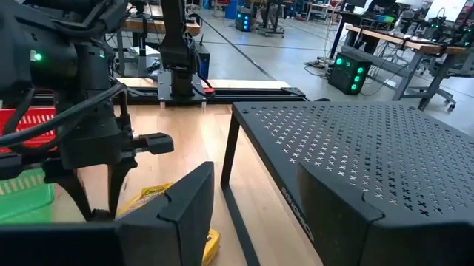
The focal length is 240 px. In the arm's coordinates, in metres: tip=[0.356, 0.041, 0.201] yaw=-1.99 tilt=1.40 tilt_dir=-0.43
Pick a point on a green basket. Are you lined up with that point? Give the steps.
Green basket: pixel (27, 195)
Spot straight below the gripper: (242, 256)
Error right in the picture ≈ -0.287 m
Error up in the picture ≈ 0.160 m
Picture right, in the arm's axes = (cos(yaw), sin(yaw)) = (cos(-1.99), sin(-1.99)) = (-0.407, -0.913)
Picture up, in the arm's axes = (-sin(yaw), cos(yaw)) = (0.913, -0.407)
Move = error right * picture right + error up * picture up = -0.287 * (-0.407, -0.913) + 0.160 * (0.913, -0.407) = (0.263, 0.197) m
New position = tip + move = (0.356, 0.041) + (0.263, 0.197) = (0.619, 0.238) m
Distance to move = sqrt(0.263^2 + 0.197^2) = 0.329 m
Lined up (within 0.02 m)? 0.329 >= 0.02, so no
